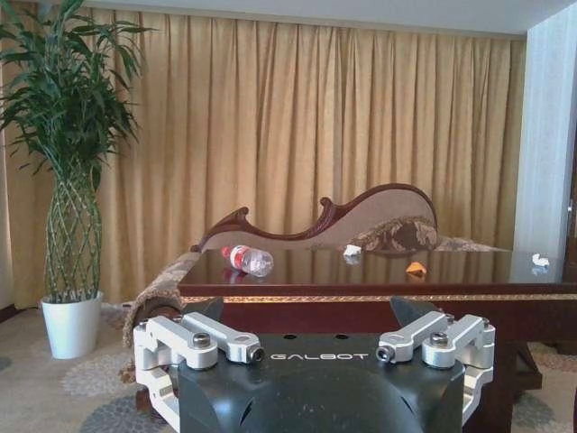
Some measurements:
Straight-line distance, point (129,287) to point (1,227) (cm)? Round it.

102 centimeters

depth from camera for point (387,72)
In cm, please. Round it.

298 centimeters

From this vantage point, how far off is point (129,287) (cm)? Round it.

285 centimeters

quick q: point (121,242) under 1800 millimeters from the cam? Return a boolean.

false

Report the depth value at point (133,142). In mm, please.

2717 millimeters

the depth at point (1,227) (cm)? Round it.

264 centimeters

